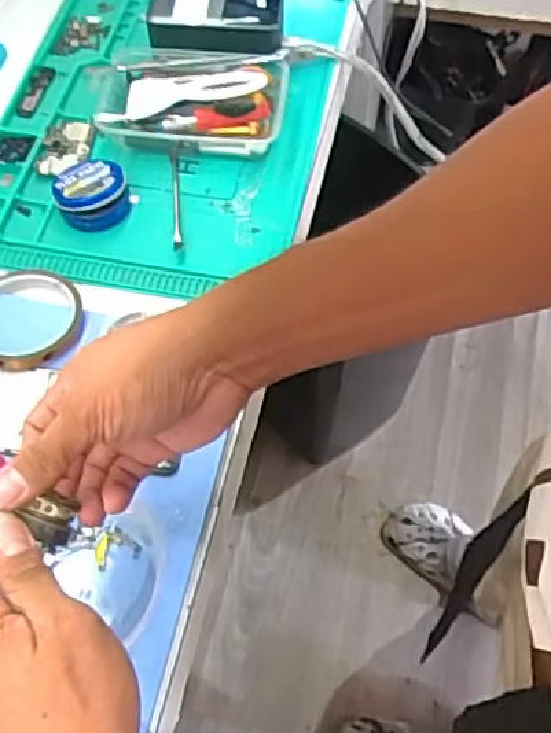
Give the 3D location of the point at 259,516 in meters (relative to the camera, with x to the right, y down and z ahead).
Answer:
(-0.029, 0.255, 1.318)

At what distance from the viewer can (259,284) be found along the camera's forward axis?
35.8 centimetres

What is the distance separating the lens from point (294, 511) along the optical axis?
4.364 ft

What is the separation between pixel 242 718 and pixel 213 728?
0.049 metres

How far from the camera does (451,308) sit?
1.182 ft

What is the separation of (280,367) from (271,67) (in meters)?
0.416

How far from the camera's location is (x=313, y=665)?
123.8 cm

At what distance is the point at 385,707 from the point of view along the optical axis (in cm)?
119.5

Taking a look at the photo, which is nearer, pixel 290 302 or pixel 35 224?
pixel 290 302

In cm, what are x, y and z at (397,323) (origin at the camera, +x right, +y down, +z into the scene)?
(5.8, -2.1, 36.5)

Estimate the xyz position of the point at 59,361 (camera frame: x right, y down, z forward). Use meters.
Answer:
(-0.163, -0.004, 0.575)

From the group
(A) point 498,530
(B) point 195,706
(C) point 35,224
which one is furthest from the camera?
(B) point 195,706

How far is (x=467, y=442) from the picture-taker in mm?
1387

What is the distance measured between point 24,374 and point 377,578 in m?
0.871

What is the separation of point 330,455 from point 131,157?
2.628ft

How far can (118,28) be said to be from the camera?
0.755m

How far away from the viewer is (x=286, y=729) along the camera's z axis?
1179mm

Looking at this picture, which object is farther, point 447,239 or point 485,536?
point 485,536

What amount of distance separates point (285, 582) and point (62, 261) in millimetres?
818

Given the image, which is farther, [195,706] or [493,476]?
[493,476]

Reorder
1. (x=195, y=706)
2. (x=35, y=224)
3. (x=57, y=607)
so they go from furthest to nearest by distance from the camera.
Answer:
(x=195, y=706) > (x=35, y=224) > (x=57, y=607)

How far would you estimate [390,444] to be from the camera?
1372mm
